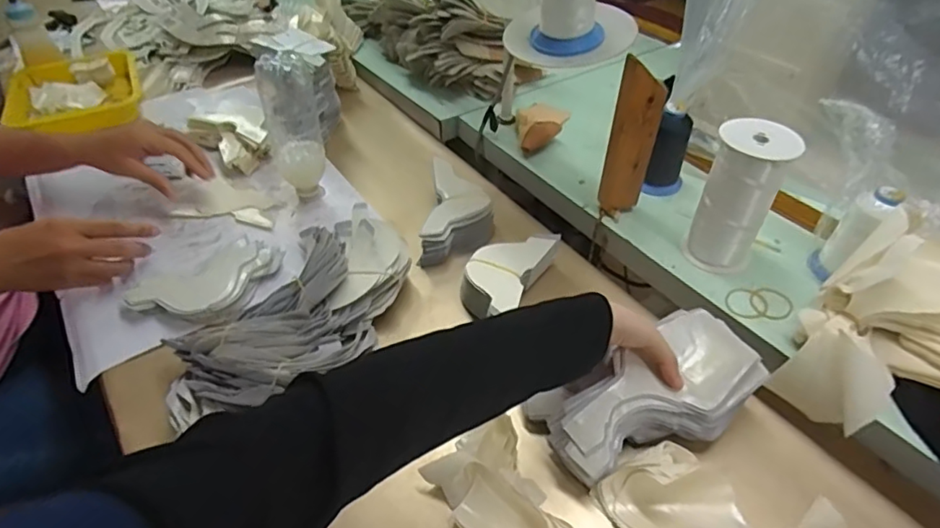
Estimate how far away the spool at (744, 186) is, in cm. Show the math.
Edges: (772, 121), (696, 265)
Real size: about 17.5 cm
Apparent size = sqrt((772 - 696)^2 + (265 - 121)^2) = 163 px
Focal length: about 570 px
Distance = focal length * real size / apparent size = 570 * 17.5 / 163 = 61.2 cm
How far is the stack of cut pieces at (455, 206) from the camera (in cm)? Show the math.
Edges: (445, 160), (425, 267)
Real size: about 13.7 cm
Apparent size = sqrt((445 - 425)^2 + (267 - 160)^2) = 109 px
Distance = focal length * real size / apparent size = 570 * 13.7 / 109 = 71.6 cm
